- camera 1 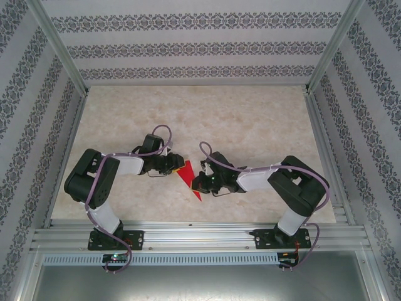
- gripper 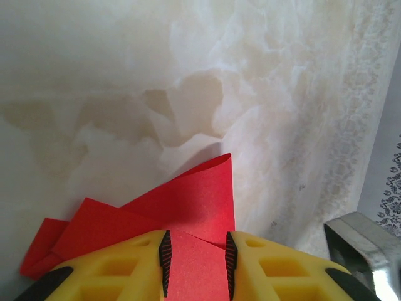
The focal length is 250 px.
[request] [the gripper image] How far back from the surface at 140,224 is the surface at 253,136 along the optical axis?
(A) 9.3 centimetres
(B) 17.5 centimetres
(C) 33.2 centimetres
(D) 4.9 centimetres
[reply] (D) 4.9 centimetres
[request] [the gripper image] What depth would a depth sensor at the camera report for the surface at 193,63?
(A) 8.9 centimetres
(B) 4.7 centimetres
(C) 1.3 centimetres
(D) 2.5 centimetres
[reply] (A) 8.9 centimetres
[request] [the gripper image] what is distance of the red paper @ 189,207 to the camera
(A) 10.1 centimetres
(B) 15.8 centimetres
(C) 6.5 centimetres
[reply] (A) 10.1 centimetres
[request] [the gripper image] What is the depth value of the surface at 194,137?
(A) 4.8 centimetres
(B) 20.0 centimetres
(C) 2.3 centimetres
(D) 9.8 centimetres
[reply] (D) 9.8 centimetres
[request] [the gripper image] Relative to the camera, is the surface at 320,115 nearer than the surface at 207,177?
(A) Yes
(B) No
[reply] (B) No
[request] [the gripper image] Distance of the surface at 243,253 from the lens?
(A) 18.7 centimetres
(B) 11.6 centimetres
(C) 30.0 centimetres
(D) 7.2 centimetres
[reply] (D) 7.2 centimetres
